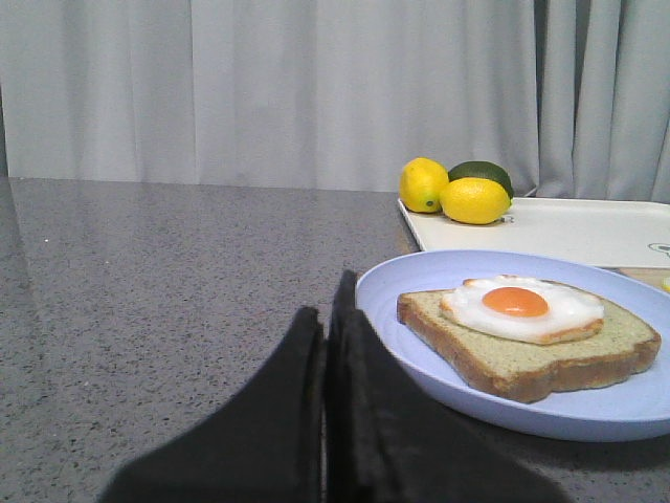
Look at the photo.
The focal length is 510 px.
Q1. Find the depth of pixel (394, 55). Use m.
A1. roughly 0.730 metres

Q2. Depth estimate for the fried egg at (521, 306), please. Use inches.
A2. roughly 12.6 inches

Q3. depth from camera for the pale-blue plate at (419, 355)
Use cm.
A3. roughly 32.4 centimetres

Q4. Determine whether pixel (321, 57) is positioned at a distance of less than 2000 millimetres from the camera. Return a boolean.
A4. true

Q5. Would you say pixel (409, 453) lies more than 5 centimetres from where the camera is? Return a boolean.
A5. true

